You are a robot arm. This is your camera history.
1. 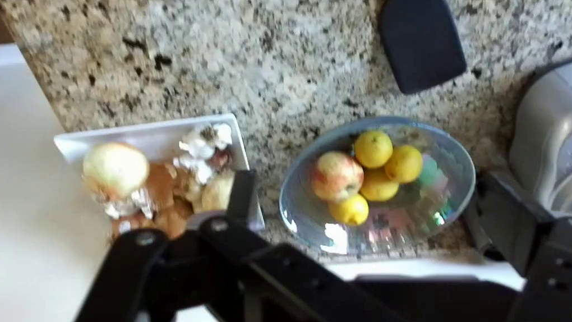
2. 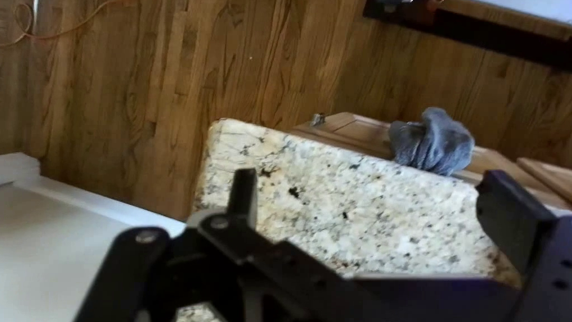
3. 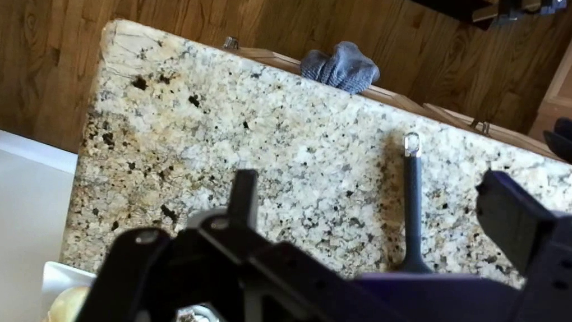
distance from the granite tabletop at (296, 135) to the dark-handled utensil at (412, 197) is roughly 0.167 m
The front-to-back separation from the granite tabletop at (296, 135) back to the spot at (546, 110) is 0.661 m.
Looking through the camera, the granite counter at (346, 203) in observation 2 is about 0.542 m away.
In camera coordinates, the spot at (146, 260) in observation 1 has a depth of 0.100 m.
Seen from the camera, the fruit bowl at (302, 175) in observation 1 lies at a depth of 0.660 m.
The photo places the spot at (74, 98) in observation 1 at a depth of 0.599 m.
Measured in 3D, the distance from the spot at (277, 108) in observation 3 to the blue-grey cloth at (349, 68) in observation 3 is 0.184 m.
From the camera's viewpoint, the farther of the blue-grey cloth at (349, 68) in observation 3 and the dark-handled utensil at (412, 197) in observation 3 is the blue-grey cloth.
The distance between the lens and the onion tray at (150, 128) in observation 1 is 0.639 m.
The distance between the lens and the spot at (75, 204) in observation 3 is 0.619 m.
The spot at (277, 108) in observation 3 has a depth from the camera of 0.533 m.
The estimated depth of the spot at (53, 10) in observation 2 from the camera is 1.704 m.
